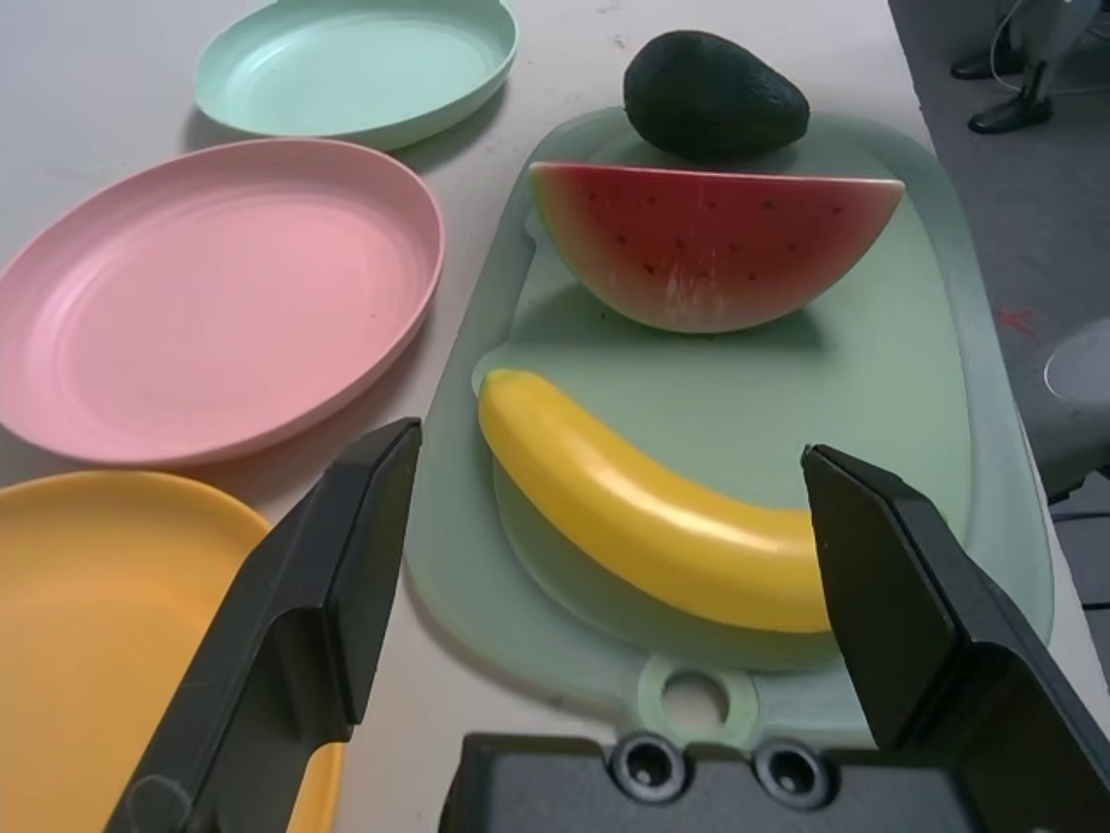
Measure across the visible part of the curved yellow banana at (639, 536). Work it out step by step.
Actual span: about 3.6 cm
Endpoints: (620, 576), (672, 472)
Apparent span = sqrt((672 - 620)^2 + (576 - 472)^2) = 116 px
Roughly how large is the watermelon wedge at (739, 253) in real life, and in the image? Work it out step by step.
Actual span: about 11.3 cm
Endpoints: (553, 243), (856, 260)
Apparent span = sqrt((856 - 553)^2 + (260 - 243)^2) = 303 px
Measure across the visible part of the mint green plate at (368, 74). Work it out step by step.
Actual span: about 19.4 cm
Endpoints: (196, 74), (507, 74)
Apparent span = 507 - 196 = 311 px
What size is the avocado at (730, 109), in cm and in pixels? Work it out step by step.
Actual span: about 9.2 cm
Endpoints: (629, 69), (798, 136)
Apparent span = sqrt((798 - 629)^2 + (136 - 69)^2) = 182 px
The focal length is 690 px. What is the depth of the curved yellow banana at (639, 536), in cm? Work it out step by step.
Distance = focal length * actual span / apparent span = 690 * 3.6 / 116 = 21.4 cm
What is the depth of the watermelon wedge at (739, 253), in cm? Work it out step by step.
Distance = focal length * actual span / apparent span = 690 * 11.3 / 303 = 25.7 cm
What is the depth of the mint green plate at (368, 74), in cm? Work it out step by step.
Distance = focal length * actual span / apparent span = 690 * 19.4 / 311 = 43.0 cm
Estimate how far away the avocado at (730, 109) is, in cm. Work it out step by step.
Distance = focal length * actual span / apparent span = 690 * 9.2 / 182 = 34.9 cm
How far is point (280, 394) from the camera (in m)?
0.28
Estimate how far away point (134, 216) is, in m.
0.34
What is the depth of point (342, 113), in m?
0.41
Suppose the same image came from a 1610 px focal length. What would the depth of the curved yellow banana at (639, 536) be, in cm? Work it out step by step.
Distance = focal length * actual span / apparent span = 1610 * 3.6 / 116 = 50.0 cm
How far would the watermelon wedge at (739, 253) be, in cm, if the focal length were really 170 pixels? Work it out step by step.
Distance = focal length * actual span / apparent span = 170 * 11.3 / 303 = 6.3 cm
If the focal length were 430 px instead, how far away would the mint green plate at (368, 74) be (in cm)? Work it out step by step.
Distance = focal length * actual span / apparent span = 430 * 19.4 / 311 = 26.8 cm
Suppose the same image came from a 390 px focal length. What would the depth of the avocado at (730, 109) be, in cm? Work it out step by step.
Distance = focal length * actual span / apparent span = 390 * 9.2 / 182 = 19.7 cm
